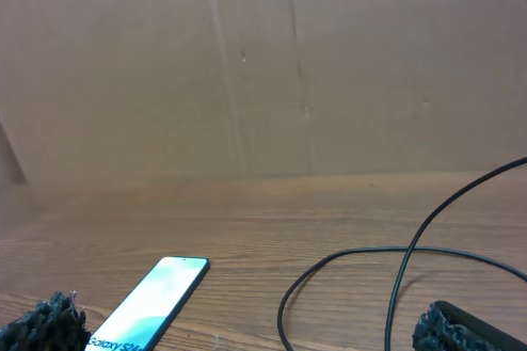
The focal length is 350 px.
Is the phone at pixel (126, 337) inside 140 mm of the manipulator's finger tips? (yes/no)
no
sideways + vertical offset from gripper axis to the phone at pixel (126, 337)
135 mm left, 208 mm down
